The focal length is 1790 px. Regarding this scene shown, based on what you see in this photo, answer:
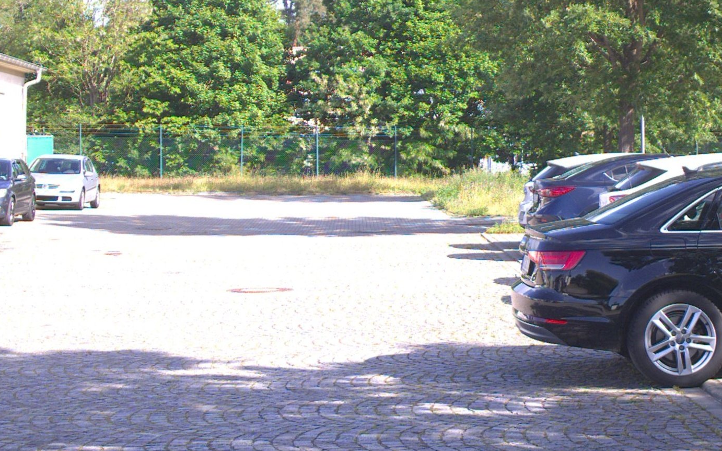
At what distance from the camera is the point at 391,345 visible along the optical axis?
1547 centimetres

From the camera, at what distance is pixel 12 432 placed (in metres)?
11.0

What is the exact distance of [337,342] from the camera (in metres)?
16.0

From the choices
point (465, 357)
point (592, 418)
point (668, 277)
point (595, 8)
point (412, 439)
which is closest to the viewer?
point (412, 439)

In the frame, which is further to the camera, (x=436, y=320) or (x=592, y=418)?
(x=436, y=320)

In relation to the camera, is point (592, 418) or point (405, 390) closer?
point (592, 418)

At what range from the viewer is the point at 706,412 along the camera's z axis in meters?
11.2

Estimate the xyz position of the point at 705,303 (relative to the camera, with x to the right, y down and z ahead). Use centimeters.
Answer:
(225, 50, 1170)

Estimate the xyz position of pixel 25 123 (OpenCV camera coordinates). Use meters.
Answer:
(-9.82, -2.99, 52.57)

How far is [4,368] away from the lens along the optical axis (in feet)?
48.2

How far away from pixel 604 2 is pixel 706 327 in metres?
20.9

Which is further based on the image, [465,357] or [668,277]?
[465,357]

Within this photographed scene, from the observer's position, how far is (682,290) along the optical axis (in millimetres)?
11664

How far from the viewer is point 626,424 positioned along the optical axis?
35.5 ft

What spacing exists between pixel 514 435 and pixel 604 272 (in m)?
1.85

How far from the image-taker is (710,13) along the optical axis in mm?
31453

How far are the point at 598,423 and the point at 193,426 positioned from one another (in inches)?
98.4

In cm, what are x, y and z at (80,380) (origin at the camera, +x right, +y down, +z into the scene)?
(-215, 117, 1375)

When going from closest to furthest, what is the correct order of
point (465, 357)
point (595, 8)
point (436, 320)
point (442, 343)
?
1. point (465, 357)
2. point (442, 343)
3. point (436, 320)
4. point (595, 8)

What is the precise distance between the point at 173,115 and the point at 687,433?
7057 centimetres

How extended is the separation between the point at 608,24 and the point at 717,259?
1867cm

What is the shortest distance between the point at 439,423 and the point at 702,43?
24081 millimetres

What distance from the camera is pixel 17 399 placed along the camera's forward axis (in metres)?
12.7
